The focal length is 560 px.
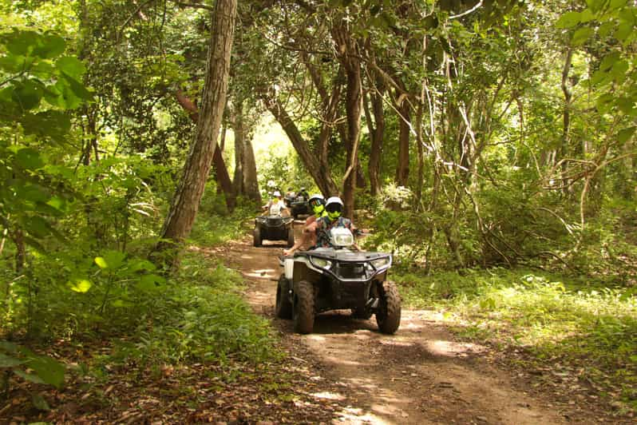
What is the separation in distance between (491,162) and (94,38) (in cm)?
1515

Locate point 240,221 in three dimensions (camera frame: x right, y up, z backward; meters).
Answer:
(-2.97, -0.35, -21.31)

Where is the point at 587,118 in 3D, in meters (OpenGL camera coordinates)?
(6.20, 2.16, -12.88)

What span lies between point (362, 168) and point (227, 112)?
445 inches

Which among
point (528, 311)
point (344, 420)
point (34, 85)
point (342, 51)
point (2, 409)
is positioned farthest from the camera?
point (342, 51)

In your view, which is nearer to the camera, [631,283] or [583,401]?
[583,401]

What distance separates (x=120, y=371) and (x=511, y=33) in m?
9.98

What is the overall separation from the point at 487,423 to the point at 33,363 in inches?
140

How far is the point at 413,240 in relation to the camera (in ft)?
43.6

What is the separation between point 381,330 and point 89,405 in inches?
174

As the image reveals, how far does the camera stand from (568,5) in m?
13.0

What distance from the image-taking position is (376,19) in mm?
4414

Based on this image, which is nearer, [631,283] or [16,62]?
[16,62]

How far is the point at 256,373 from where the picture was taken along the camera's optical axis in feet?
17.8

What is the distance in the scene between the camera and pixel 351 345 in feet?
23.1

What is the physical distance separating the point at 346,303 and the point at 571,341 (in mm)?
2850

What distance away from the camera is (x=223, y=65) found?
7621 mm

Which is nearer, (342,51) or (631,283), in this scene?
(631,283)

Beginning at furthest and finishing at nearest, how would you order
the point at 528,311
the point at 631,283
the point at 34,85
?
1. the point at 631,283
2. the point at 528,311
3. the point at 34,85

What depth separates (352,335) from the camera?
7.56 m

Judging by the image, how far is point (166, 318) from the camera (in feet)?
19.3

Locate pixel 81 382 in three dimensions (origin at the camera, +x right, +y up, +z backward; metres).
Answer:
(-1.84, -1.32, -4.34)

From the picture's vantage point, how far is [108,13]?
10648mm
